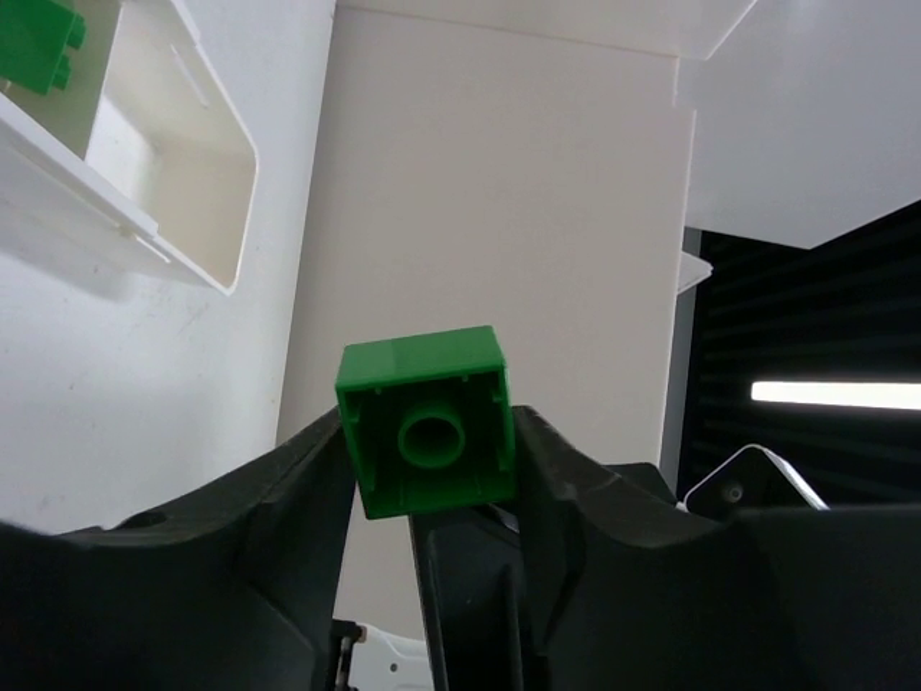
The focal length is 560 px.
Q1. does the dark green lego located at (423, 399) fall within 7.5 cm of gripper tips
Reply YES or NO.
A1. YES

